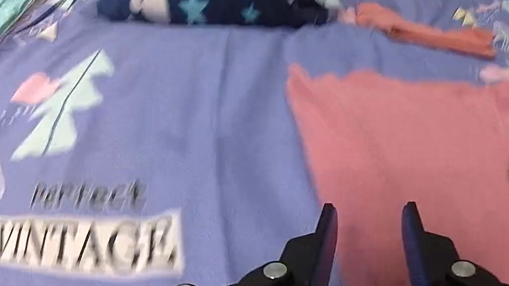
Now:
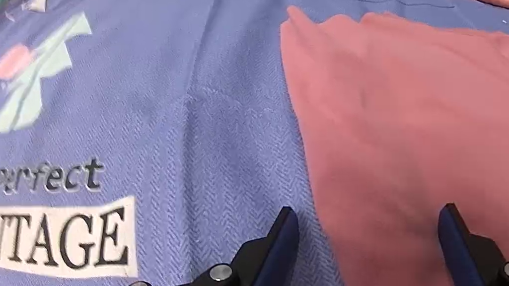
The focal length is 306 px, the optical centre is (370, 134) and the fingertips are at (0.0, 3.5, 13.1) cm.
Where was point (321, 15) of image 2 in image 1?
[315, 72]
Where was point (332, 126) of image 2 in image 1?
[333, 163]
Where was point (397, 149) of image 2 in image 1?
[383, 181]
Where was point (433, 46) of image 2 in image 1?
[405, 98]
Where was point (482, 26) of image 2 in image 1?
[448, 77]
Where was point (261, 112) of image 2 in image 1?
[275, 150]
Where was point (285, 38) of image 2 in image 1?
[289, 92]
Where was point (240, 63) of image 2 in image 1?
[254, 110]
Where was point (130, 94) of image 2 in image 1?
[162, 130]
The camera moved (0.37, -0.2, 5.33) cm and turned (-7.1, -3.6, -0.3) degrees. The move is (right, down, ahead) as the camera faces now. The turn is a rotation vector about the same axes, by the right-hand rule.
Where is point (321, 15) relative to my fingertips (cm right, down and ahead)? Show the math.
Match in image 1: (315, 72)
Lens distortion: too large to triangulate
Depth by eye ≈ 22.8 cm
Right of the camera ≈ -3.8 cm
Down from the camera ≈ -9.4 cm
From the fingertips = (right, down, depth) − fingertips = (-3.8, -9.4, 22.8) − (0.0, 3.5, 13.1) = (-3.8, -12.9, 9.7) cm
Between the fingers? no
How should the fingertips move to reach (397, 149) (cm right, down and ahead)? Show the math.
Match in image 1: (383, 181)
Lens distortion: small
With the camera's turn undone = (383, 181) rotated by (7.1, 3.6, 0.3) degrees = (402, 143)
Parallax in y = 143 − 149 = -6 px, too small to triangulate
Depth by eye ≈ 13.8 cm
Right of the camera = (x − centre x) × depth ÷ focal length = (397 − 370) × 13.8 ÷ 306 = 1.2 cm
Down from the camera = (y − centre y) × depth ÷ focal length = (149 − 134) × 13.8 ÷ 306 = 0.7 cm
From the fingertips = (right, down, depth) − fingertips = (1.2, 0.7, 13.8) − (0.0, 3.5, 13.1) = (1.2, -2.8, 0.7) cm
Between the fingers? no
